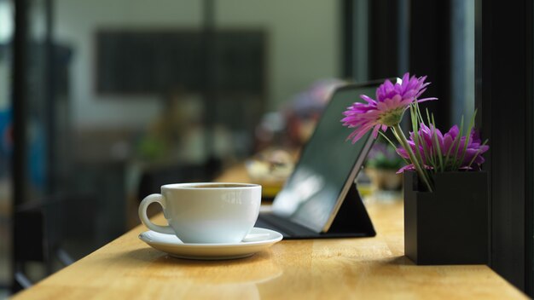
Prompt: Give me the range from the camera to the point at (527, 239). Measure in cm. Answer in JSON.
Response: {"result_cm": 123.0}

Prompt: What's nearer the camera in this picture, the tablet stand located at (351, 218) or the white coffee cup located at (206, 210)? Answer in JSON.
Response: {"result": "white coffee cup"}

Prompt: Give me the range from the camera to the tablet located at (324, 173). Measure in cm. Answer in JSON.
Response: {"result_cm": 143.1}

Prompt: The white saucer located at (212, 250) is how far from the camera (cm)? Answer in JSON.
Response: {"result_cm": 111.6}

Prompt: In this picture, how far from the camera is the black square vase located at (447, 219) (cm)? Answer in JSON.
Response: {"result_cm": 111.9}

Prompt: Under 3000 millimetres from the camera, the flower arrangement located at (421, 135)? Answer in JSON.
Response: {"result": true}

